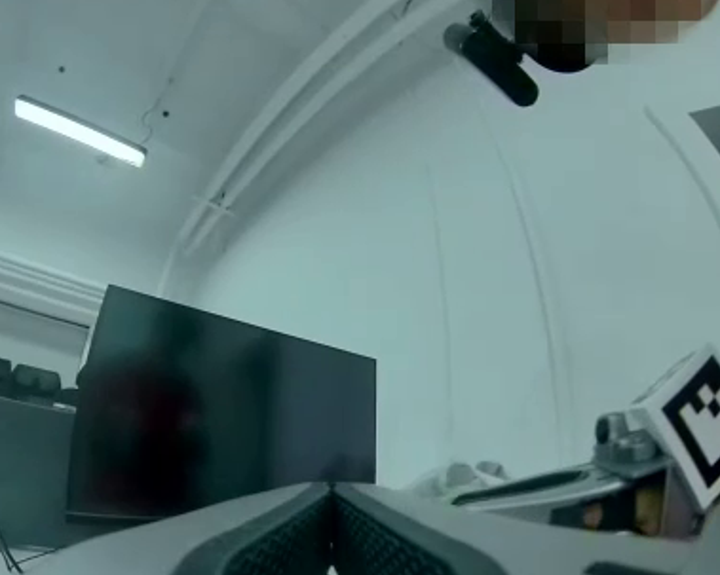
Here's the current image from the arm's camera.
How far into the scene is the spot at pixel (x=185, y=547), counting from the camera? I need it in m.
0.046 m.

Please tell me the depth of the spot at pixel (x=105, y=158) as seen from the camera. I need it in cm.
Maybe 214.9 cm.

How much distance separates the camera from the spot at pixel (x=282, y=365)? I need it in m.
Close to 0.538 m.

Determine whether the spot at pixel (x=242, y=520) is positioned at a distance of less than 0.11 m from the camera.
yep

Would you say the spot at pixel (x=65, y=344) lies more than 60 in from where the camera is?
yep

